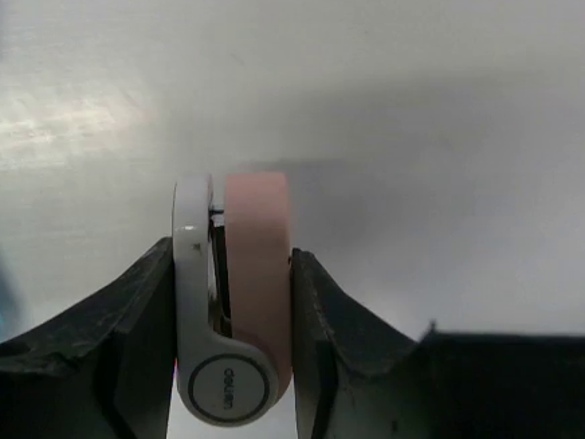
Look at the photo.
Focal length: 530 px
(1) What's the range from the camera to the small pink-and-white correction tape at (247,261) (inches)?
Solution: By my estimate, the small pink-and-white correction tape at (247,261) is 5.2 inches from the camera.
(2) Order the point at (226,165) and the point at (61,364) by distance to the camera: which is closest?
Solution: In the depth comparison of the point at (226,165) and the point at (61,364), the closer one is the point at (61,364).
(3) Which is nearer in depth, the point at (145,309) or the point at (372,132)?
Solution: Out of the point at (145,309) and the point at (372,132), closest to the camera is the point at (145,309).
(4) How far is the point at (252,138) from me, looking through this camera (inches)?
Solution: Seen from the camera, the point at (252,138) lies at a depth of 7.2 inches.
(5) What's the distance from my viewpoint to the point at (486,255) (inches)?
Solution: From the viewpoint of this photo, the point at (486,255) is 8.1 inches away.
